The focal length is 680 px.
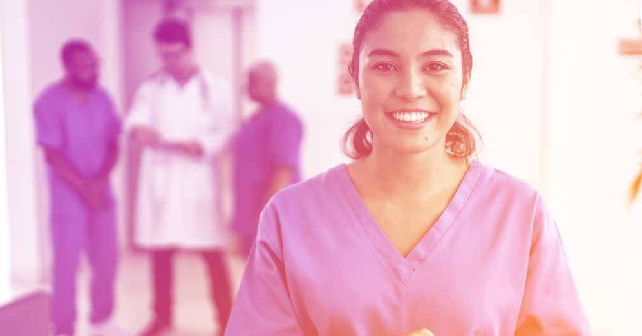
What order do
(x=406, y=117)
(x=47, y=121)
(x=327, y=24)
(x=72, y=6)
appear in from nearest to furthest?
(x=406, y=117)
(x=47, y=121)
(x=327, y=24)
(x=72, y=6)

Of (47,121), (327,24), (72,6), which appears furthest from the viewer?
(72,6)

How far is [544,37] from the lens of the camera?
2.98 metres

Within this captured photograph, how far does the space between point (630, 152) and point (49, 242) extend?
3.27 metres

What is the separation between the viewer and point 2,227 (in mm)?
3220

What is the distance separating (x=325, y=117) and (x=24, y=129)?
1.80 m

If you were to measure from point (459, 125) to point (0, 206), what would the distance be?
6.88 ft

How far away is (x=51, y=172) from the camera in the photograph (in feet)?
9.52

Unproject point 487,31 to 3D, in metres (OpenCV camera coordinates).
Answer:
(0.75, -0.62, 3.08)

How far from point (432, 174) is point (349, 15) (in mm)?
2511

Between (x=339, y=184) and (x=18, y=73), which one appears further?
(x=18, y=73)

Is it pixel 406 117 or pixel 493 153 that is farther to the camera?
pixel 493 153

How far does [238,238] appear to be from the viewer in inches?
185

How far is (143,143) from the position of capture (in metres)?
2.99

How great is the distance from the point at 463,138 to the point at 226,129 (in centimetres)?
205

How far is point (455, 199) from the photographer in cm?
103

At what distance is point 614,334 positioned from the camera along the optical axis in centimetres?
298

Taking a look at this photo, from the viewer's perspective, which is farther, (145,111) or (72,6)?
(72,6)

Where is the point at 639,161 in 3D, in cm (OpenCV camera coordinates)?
(137, -3, 290)

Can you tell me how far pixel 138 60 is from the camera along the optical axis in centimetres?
481

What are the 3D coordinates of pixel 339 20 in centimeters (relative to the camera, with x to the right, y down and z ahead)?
(9, -74, 344)

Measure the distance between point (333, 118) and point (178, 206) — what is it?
967 millimetres

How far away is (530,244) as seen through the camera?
1.00 metres
